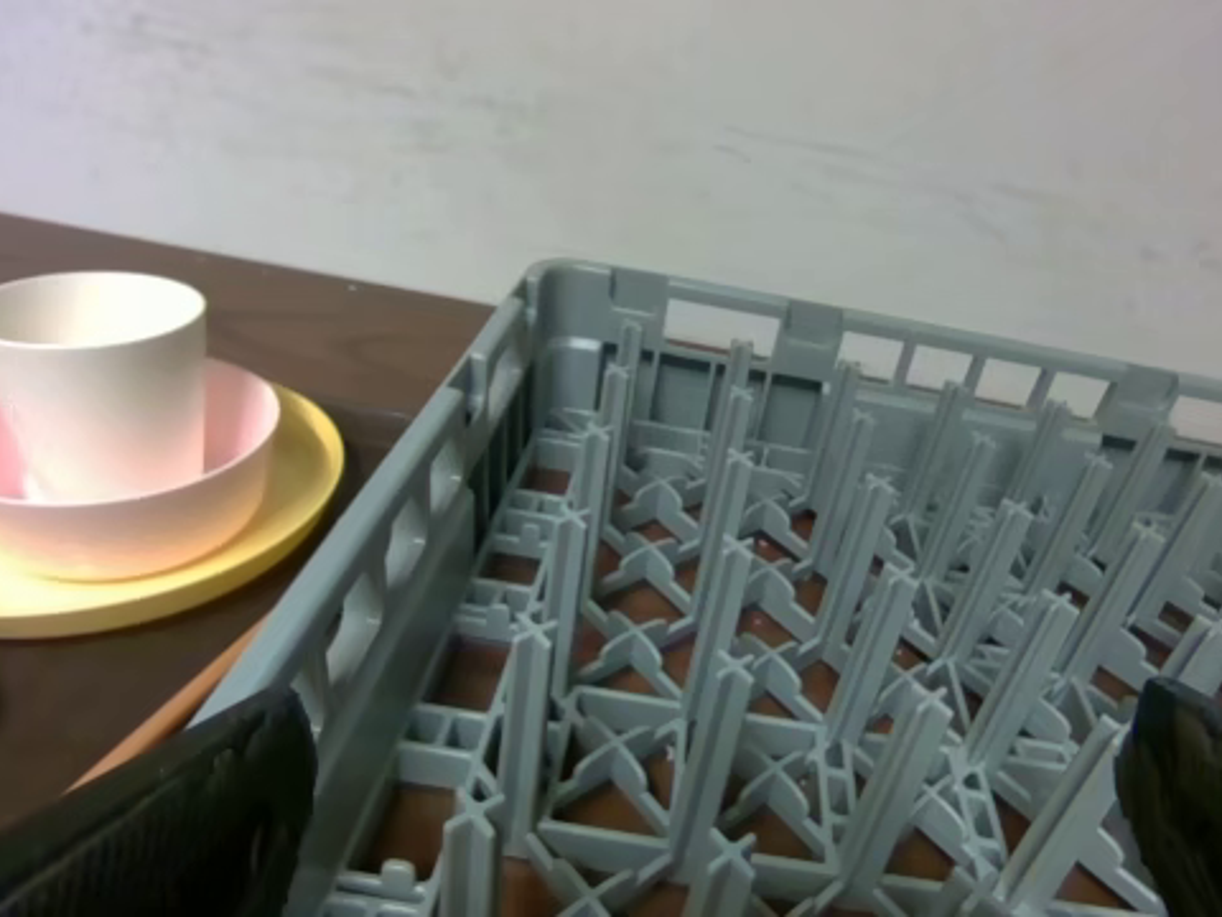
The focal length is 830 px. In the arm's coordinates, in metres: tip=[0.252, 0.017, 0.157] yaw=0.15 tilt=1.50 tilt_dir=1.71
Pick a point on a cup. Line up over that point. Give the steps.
Cup: pixel (87, 370)
Spot straight below the gripper: below the image
Gap right in the image ~ -0.209 m
Gap up in the image ~ 0.198 m
Image right, in the arm's axes = (cos(yaw), sin(yaw)) = (cos(0.15), sin(0.15)) = (0.989, 0.149)
Image up, in the arm's axes = (-sin(yaw), cos(yaw)) = (-0.149, 0.989)
Move = gap right * image right + gap up * image up = -0.209 * (0.989, 0.149) + 0.198 * (-0.149, 0.989) = (-0.236, 0.165) m
Target = tip + move = (0.252, 0.017) + (-0.236, 0.165) = (0.016, 0.182) m
Length of the move = sqrt((-0.236)**2 + 0.165**2) = 0.288 m
Already lined up (within 0.02 m)? 0.288 >= 0.02, so no
